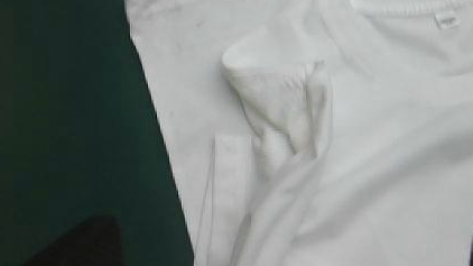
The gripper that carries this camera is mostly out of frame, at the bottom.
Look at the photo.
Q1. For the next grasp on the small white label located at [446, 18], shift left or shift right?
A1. right

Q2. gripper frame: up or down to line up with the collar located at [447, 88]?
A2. down

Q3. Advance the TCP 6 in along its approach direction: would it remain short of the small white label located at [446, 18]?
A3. yes

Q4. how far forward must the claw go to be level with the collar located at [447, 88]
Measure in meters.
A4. ~0.286 m

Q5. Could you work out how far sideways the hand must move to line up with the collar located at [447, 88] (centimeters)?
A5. right by 11.3 cm

